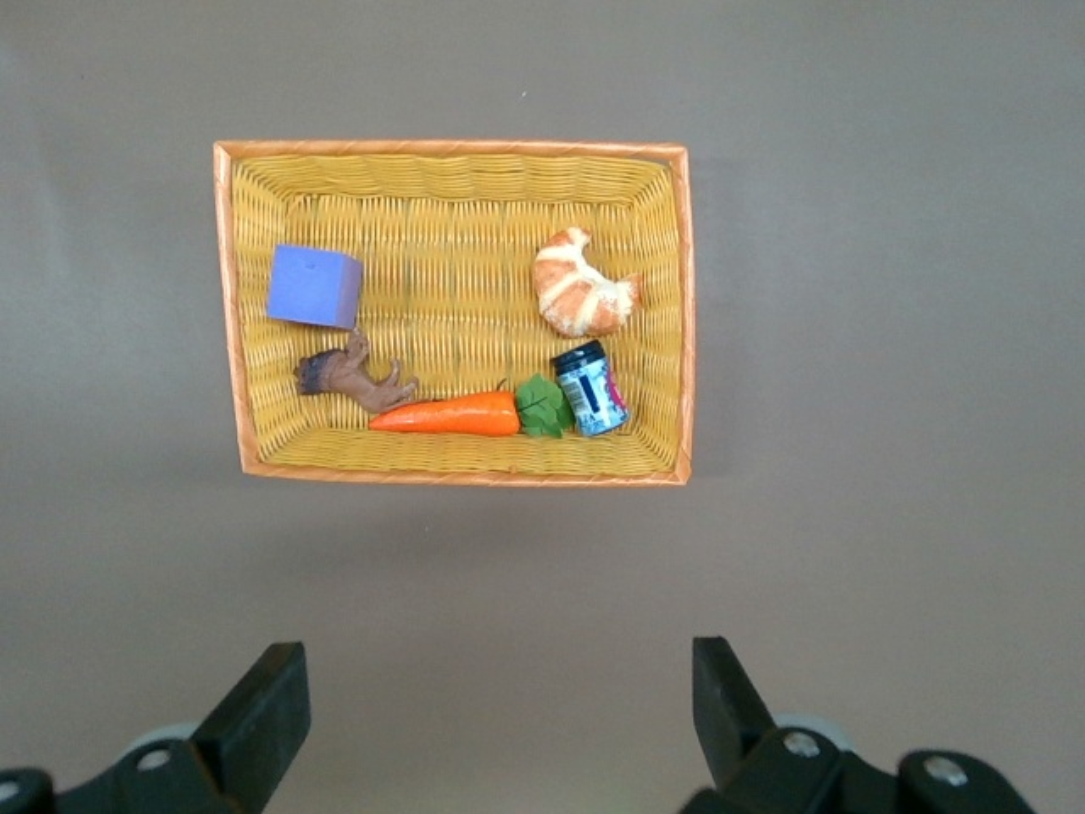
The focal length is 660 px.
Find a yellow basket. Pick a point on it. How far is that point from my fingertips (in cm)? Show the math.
Where the fingertips would meet: pixel (503, 648), depth ≈ 16.4 cm
Yellow basket: pixel (446, 221), depth ≈ 60.3 cm
Forward = object depth - fingertip depth = 60.3 - 16.4 = 43.9 cm
Right of the fingertips ≈ -8.1 cm
Down from the fingertips ≈ -23.3 cm
Straight-line distance = √(forward² + right² + down²) = √(43.9² + (-8.1)² + (-23.3)²) = 50.4 cm
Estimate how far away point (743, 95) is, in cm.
59.1
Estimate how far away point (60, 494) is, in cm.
64.2
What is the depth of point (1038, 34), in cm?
57.9
